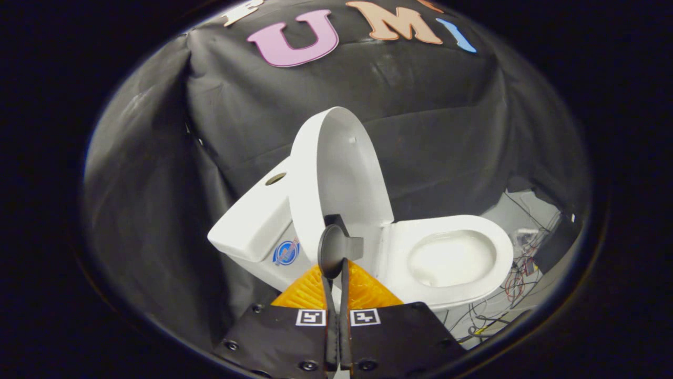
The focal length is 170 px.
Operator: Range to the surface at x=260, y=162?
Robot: It's about 54.9 cm away.
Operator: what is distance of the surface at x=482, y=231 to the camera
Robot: It's 35.7 cm away.
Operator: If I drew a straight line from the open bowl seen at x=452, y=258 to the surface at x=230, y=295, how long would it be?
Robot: I get 71.3 cm.
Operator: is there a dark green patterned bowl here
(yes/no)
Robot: No.
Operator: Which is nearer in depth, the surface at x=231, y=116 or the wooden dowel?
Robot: I can't find the wooden dowel in this picture.
